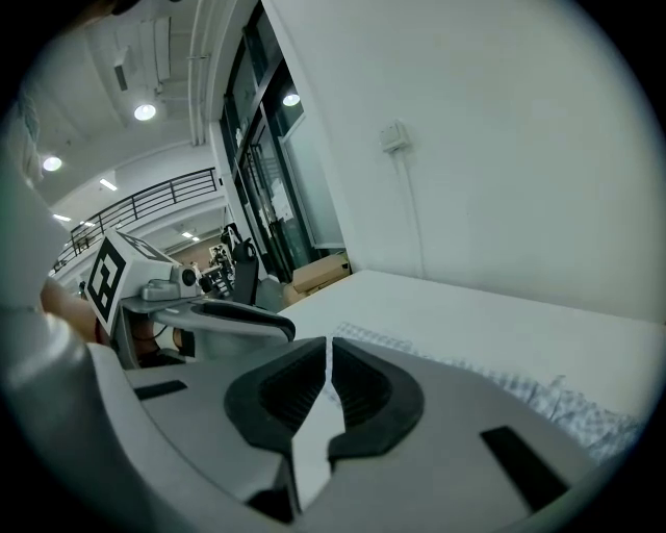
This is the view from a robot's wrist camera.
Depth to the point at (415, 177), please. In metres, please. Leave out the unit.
0.443
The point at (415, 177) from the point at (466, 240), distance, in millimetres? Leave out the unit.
258
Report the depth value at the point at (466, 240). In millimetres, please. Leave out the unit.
390
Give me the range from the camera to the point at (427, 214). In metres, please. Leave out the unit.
0.464
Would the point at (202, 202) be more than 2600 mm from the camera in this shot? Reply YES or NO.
YES.
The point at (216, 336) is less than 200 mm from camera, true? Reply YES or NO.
YES.
